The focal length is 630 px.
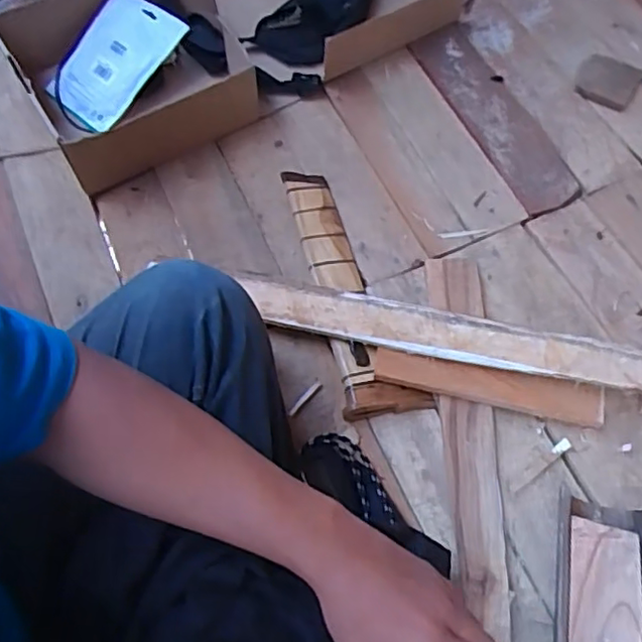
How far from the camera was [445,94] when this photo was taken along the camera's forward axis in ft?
2.930

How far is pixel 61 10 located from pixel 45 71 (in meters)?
0.099

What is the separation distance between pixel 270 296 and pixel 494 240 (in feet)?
0.944

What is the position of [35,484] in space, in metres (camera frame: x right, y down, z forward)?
(-0.197, 0.113, 0.439)

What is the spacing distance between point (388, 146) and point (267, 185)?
17.5 centimetres

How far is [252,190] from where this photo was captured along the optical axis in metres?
0.835

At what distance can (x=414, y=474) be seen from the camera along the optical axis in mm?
652

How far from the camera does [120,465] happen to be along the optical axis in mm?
408

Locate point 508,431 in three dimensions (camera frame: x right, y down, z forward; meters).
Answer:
(0.199, 0.117, 0.663)

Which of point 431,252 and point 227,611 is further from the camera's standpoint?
point 431,252

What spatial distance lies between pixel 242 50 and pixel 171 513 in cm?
68.1

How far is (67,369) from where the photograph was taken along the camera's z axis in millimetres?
398

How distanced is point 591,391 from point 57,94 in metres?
0.828

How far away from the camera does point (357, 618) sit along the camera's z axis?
40.9 cm

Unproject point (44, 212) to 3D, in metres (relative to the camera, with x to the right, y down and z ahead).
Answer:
(-0.370, -0.146, 0.847)

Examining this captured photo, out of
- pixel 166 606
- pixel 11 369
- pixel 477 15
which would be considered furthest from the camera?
pixel 477 15

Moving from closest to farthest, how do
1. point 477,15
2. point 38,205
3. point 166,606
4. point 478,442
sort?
point 166,606 → point 478,442 → point 38,205 → point 477,15

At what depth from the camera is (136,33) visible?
2.933 feet

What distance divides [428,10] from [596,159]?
316 mm

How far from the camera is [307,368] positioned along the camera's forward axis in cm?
71.0

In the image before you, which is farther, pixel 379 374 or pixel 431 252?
pixel 431 252

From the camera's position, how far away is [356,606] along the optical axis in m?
0.409

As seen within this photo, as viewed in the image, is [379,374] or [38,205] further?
[38,205]
